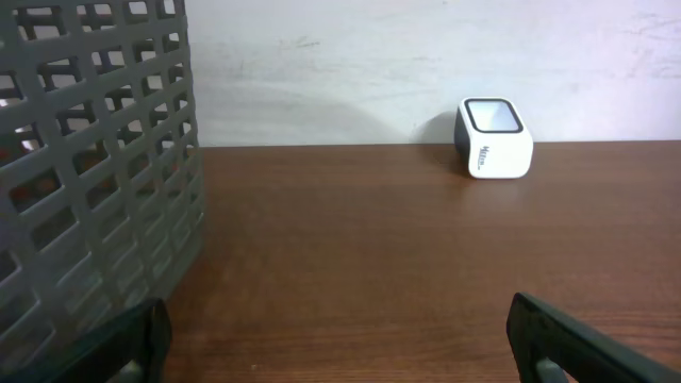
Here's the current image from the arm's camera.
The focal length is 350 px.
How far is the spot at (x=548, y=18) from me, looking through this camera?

About 20.9 inches

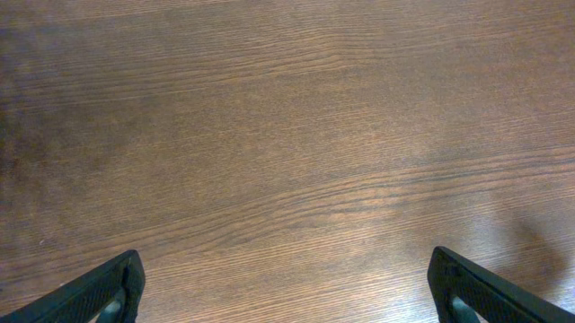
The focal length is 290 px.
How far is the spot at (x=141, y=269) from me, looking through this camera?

About 3.8 inches

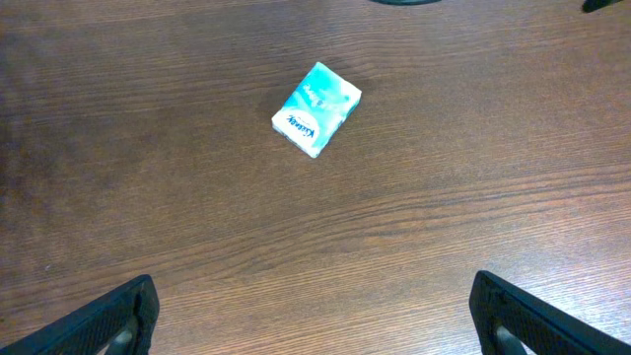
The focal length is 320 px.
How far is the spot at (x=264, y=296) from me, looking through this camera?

About 11.1 inches

